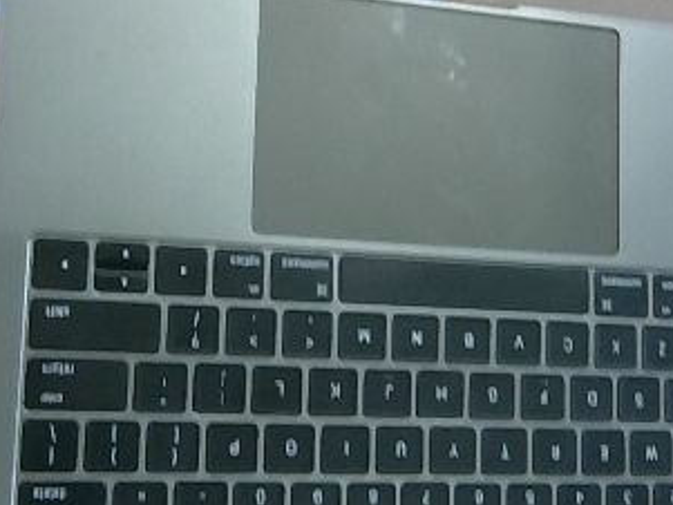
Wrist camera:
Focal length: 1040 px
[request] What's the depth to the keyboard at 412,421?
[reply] 35.3 centimetres
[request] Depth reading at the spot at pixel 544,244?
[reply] 37.2 centimetres
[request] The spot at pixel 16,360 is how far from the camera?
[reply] 31.9 centimetres
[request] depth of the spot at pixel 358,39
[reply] 36.1 centimetres
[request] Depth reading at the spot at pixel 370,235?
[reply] 35.5 centimetres
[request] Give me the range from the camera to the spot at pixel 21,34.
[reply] 32.9 centimetres
